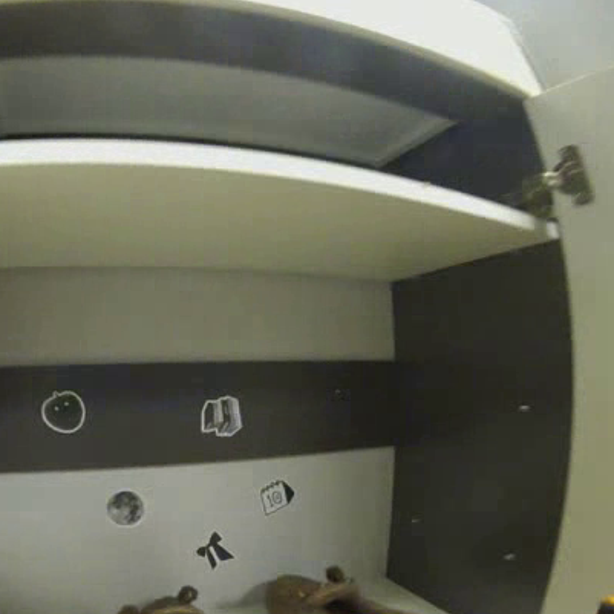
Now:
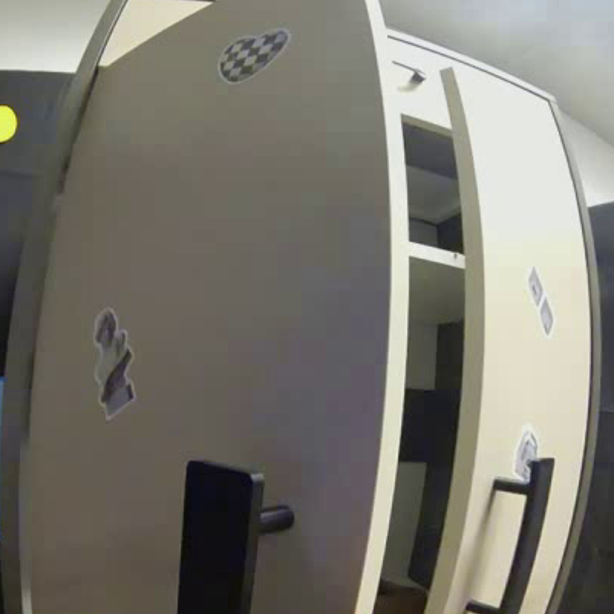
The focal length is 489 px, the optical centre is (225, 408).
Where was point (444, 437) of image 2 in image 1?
[420, 415]
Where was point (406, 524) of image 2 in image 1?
[384, 518]
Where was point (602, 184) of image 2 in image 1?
hidden
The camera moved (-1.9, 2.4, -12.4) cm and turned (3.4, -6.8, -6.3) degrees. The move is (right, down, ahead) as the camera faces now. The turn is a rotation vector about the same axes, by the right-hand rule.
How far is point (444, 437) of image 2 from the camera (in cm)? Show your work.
Same point in image 1: (420, 415)
Lens distortion: too large to triangulate
Estimated depth: about 63.7 cm
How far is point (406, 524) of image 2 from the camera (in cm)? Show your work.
Same point in image 1: (384, 518)
Lens distortion: too large to triangulate
Estimated depth: about 67.7 cm
